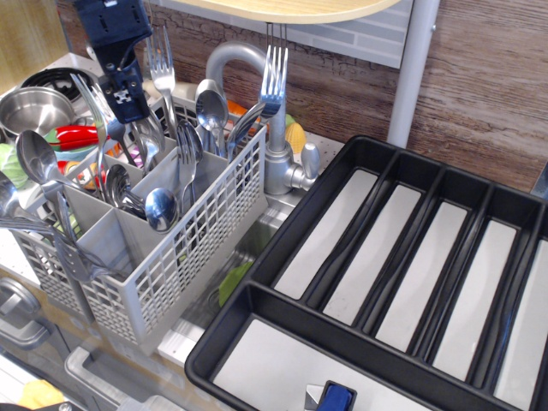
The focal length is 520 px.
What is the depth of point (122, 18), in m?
0.387
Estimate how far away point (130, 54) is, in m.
0.457
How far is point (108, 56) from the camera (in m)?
0.389
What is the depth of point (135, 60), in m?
0.463
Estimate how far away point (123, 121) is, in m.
0.431
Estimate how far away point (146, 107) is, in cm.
42.7
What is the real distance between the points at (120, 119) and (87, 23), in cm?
7.8
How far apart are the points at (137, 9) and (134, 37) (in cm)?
2.3
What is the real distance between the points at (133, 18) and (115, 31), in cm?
1.7
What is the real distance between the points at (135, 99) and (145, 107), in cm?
1.0
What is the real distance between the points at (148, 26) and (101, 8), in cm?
3.7
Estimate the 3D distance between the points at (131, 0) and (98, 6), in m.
0.024
